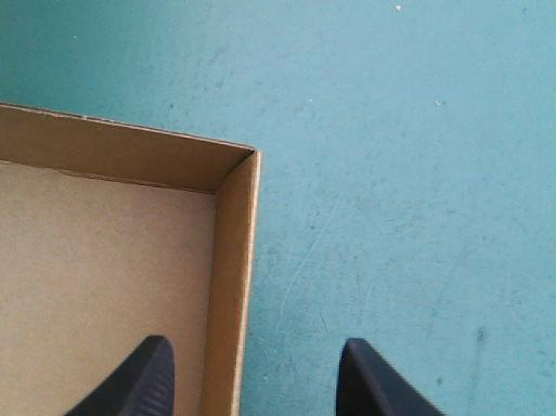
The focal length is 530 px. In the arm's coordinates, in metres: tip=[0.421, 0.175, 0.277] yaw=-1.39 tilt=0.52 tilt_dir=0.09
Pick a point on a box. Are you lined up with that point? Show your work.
Box: at (69, 237)
Going straight down, the gripper lands at: (237, 348)
Offset right in the picture ~ -0.094 m
Offset up in the picture ~ 0.056 m
Picture right, in the arm's axes = (cos(yaw), sin(yaw)) = (cos(-1.39), sin(-1.39)) = (0.180, -0.984)
Picture up, in the arm's axes = (-sin(yaw), cos(yaw)) = (0.984, 0.180)
Move = offset right * picture right + offset up * picture up = -0.094 * (0.180, -0.984) + 0.056 * (0.984, 0.180) = (0.038, 0.103) m
Target = tip + move = (0.421, 0.175) + (0.038, 0.103) = (0.459, 0.278) m
Length of the move = sqrt(0.038**2 + 0.103**2) = 0.110 m
Lined up (within 0.02 m)? 0.110 >= 0.02, so no
